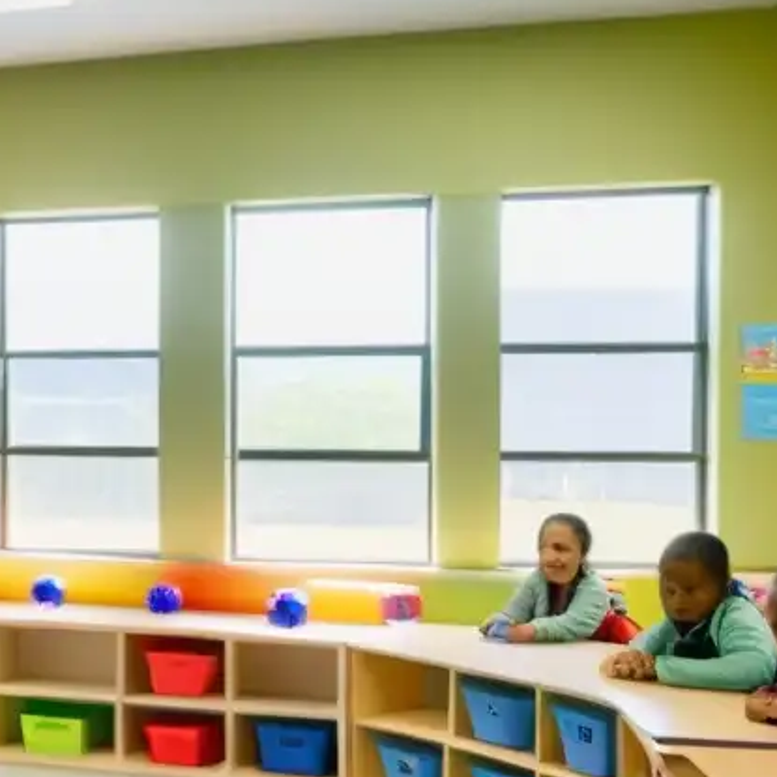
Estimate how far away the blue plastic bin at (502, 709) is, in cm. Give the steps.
Opposite edges: (465, 710), (535, 710)
Actual size ≈ 24.9 cm
Size in the image = 535 - 465 = 70 px
Focal length ≈ 1310 px
Depth = focal length × actual size / size in the image = 1310 × 24.9 / 70 = 466.0 cm
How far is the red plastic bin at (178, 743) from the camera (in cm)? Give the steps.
Opposite edges: (145, 743), (222, 742)
Actual size ≈ 32.3 cm
Size in the image = √((222 - 145)² + (743 - 742)²) = 77 px
Depth = focal length × actual size / size in the image = 1310 × 32.3 / 77 = 549.5 cm
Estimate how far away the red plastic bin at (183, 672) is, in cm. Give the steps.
Opposite edges: (147, 670), (220, 675)
Actual size ≈ 30.8 cm
Size in the image = √((220 - 147)² + (675 - 670)²) = 73 px
Depth = focal length × actual size / size in the image = 1310 × 30.8 / 73 = 552.7 cm
